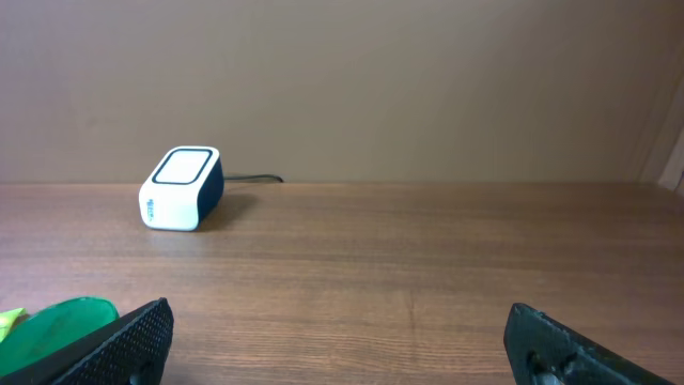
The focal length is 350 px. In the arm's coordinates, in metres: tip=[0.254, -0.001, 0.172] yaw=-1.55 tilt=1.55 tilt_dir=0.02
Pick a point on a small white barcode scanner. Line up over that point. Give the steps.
Small white barcode scanner: at (182, 190)
Going straight down, the gripper lands: below the image
Gap right in the image ~ -0.222 m
Gap up in the image ~ 0.361 m
Image right, in the arm's axes = (cos(yaw), sin(yaw)) = (cos(-1.55), sin(-1.55)) = (0.021, -1.000)
Image up, in the arm's axes = (-sin(yaw), cos(yaw)) = (1.000, 0.021)
Move = gap right * image right + gap up * image up = -0.222 * (0.021, -1.000) + 0.361 * (1.000, 0.021) = (0.356, 0.230) m
Goal = tip + move = (0.254, -0.001) + (0.356, 0.230) = (0.610, 0.229) m
Distance to move = sqrt(0.356**2 + 0.230**2) = 0.424 m
Lined up before moving (within 0.02 m)? 0.424 >= 0.02, so no
